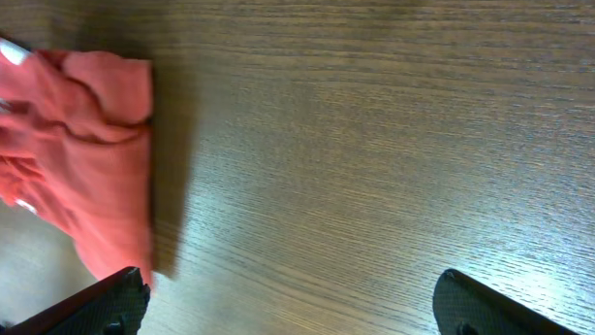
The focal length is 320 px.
the spot at (x=304, y=184) z distance from camera: 21.3cm.
the spot at (x=337, y=62) to the spot at (x=490, y=291) straight line: 13.8cm.
the spot at (x=245, y=282) depth value: 26.7cm.
the spot at (x=245, y=282) ↔ the spot at (x=310, y=37) distance: 20.0cm.
